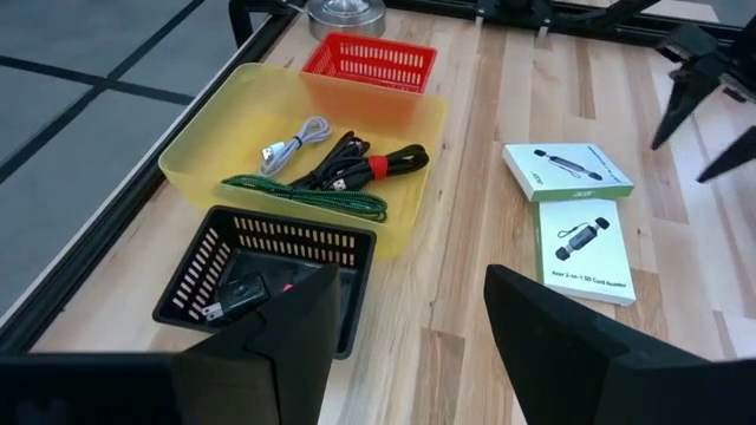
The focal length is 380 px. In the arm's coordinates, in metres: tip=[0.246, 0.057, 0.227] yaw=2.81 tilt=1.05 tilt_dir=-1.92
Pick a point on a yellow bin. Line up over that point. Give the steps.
Yellow bin: at (258, 110)
Going straight down, the gripper lands: below the image
Gap right in the image: about -0.162 m
Gap up in the image: about 0.362 m
Image right, in the arm's axes = (cos(yaw), sin(yaw)) = (cos(2.81), sin(2.81)) = (-0.946, 0.326)
Image up, in the arm's axes = (-sin(yaw), cos(yaw)) = (-0.326, -0.946)
Move = gap right * image right + gap up * image up = -0.162 * (-0.946, 0.326) + 0.362 * (-0.326, -0.946) = (0.035, -0.395) m
New position = tip + move = (0.246, 0.057) + (0.035, -0.395) = (0.281, -0.338) m
Distance to move = sqrt(0.035^2 + (-0.395)^2) = 0.397 m
Lined up before moving (within 0.02 m)? 0.397 >= 0.02, so no
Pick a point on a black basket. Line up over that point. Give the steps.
Black basket: at (245, 241)
Going straight down, the gripper lands: below the image
Gap right in the image: about -0.134 m
Gap up in the image: about 0.161 m
Image right, in the arm's axes = (cos(yaw), sin(yaw)) = (cos(2.81), sin(2.81)) = (-0.946, 0.326)
Image up, in the arm's axes = (-sin(yaw), cos(yaw)) = (-0.326, -0.946)
Move = gap right * image right + gap up * image up = -0.134 * (-0.946, 0.326) + 0.161 * (-0.326, -0.946) = (0.074, -0.196) m
New position = tip + move = (0.246, 0.057) + (0.074, -0.196) = (0.320, -0.139) m
Distance to move = sqrt(0.074^2 + (-0.196)^2) = 0.210 m
Lined up before moving (within 0.02 m)? 0.210 >= 0.02, so no
